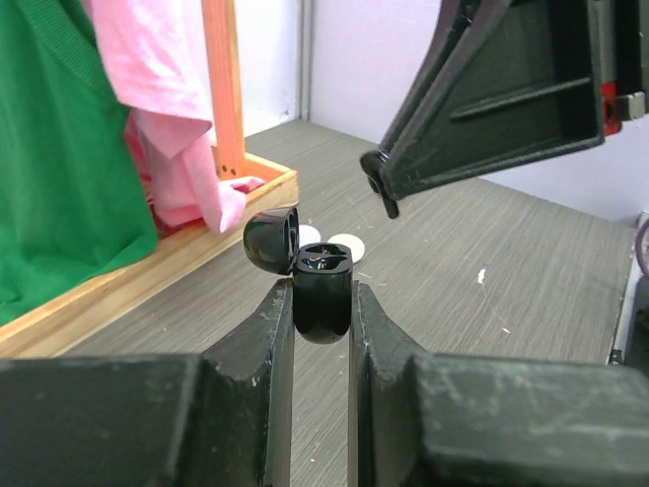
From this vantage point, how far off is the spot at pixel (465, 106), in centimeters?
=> 14.5 centimeters, roughly.
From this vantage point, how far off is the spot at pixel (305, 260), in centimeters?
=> 13.2 centimeters, roughly.
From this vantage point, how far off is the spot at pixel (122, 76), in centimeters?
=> 25.5 centimeters, roughly.
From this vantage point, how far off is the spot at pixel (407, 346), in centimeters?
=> 8.3 centimeters, roughly.
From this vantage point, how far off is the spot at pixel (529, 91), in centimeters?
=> 14.3 centimeters, roughly.
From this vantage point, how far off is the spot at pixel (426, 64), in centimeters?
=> 16.6 centimeters, roughly.
